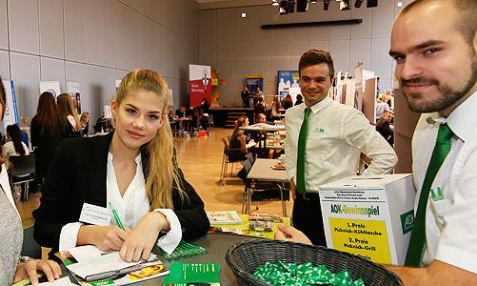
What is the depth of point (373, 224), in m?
1.088
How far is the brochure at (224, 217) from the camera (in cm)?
172.0
